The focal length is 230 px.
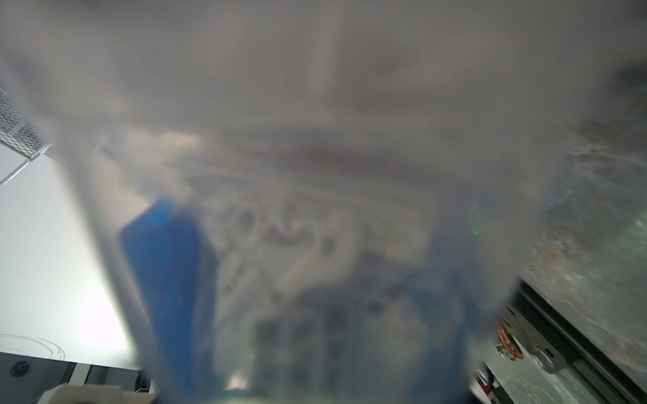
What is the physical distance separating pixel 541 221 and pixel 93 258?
634 millimetres

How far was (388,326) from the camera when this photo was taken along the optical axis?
0.101 meters

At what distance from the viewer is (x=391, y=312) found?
0.103m

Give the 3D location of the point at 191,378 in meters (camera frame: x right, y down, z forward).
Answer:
(-0.049, 0.064, 0.088)

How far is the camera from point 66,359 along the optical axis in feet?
2.075

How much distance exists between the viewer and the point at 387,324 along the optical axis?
101mm

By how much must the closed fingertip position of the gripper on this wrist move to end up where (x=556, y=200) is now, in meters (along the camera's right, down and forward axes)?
(0.111, -0.051, 0.010)

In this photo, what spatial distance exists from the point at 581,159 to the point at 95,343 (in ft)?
2.998

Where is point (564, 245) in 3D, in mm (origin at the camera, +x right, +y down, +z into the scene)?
(127, 21, 116)

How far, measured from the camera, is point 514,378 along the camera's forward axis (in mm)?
369

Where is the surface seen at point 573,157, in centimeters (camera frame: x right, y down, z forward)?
(10.0, -1.6, 8.8)

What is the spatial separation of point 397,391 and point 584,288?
0.127 meters

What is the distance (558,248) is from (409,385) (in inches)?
4.71

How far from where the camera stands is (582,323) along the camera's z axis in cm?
13.9

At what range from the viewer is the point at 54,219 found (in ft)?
1.283

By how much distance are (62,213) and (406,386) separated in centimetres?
55.7

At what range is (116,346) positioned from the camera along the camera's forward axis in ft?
1.922

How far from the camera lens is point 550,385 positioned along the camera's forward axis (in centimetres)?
23.7
